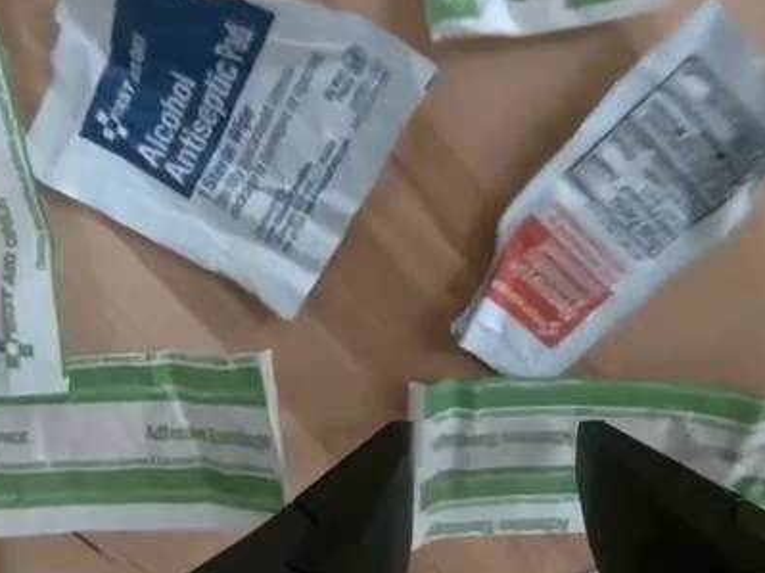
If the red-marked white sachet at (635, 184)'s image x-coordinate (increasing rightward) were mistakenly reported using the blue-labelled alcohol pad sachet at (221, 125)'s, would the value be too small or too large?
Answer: too small
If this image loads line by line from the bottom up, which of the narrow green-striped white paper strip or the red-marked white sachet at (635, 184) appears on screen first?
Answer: the narrow green-striped white paper strip
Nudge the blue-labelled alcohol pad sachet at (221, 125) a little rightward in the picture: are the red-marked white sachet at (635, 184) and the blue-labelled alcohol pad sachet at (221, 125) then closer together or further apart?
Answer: closer together
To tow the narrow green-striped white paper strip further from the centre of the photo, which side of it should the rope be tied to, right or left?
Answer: right
